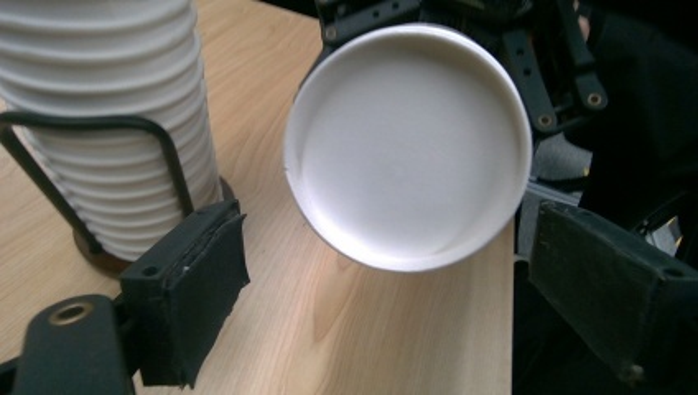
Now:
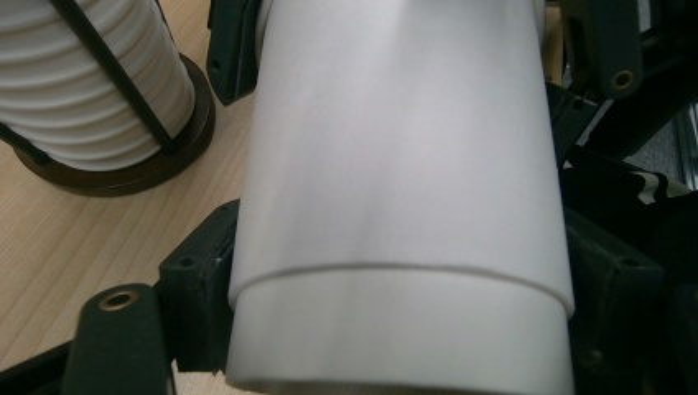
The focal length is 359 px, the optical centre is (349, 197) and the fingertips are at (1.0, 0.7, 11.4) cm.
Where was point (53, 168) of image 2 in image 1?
[102, 257]
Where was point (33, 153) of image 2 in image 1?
[90, 243]
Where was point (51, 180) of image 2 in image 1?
[99, 266]
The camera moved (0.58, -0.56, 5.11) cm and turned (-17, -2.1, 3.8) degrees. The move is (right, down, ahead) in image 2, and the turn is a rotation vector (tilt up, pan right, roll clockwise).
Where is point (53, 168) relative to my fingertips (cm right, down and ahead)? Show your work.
In image 1: (102, 257)
Lens distortion: small
Without the rotation = (102, 257) rotated by (17, 2.1, -3.8) degrees = (124, 165)
Shift in x = 124 − 53 = 71 px
Pixels from centre = 124 − 349 = -225 px
Depth = (focal length × move right − pixels from centre × move ahead) / shift = (359 × 0.58 − (-225) × 5.11) / 71 = (208.22 − (-1149.75)) / 71 = 1357.97 / 71 = 19.1 cm
Right of the camera ≈ -15.9 cm
Down from the camera ≈ -1.6 cm
From the fingertips = (right, down, depth) − fingertips = (-15.9, -1.6, 19.1) − (1.0, 0.7, 11.4) = (-16.9, -2.3, 7.7) cm
Between the fingers? no
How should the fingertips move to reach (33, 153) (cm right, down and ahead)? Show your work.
In image 1: (90, 243)
Lens distortion: small
Without the rotation = (90, 243) rotated by (17, 2.1, -3.8) degrees = (110, 152)
Shift in x = 110 − 33 = 77 px
Pixels from centre = 110 − 349 = -239 px
Depth = (focal length × move right − pixels from centre × move ahead) / shift = (359 × 0.58 − (-239) × 5.11) / 77 = (208.22 − (-1221.29)) / 77 = 1429.51 / 77 = 18.6 cm
Right of the camera ≈ -16.6 cm
Down from the camera ≈ -2.3 cm
From the fingertips = (right, down, depth) − fingertips = (-16.6, -2.3, 18.6) − (1.0, 0.7, 11.4) = (-17.6, -3.0, 7.2) cm
Between the fingers? no
